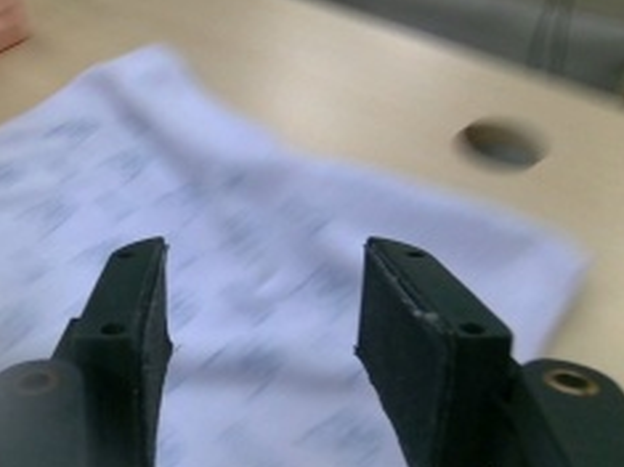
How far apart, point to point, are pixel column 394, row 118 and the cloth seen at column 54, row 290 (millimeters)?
241

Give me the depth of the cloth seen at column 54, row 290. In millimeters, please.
278

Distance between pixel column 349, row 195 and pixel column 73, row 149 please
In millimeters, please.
179

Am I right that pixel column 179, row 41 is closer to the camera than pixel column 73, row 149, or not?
no

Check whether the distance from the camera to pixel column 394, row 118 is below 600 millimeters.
yes

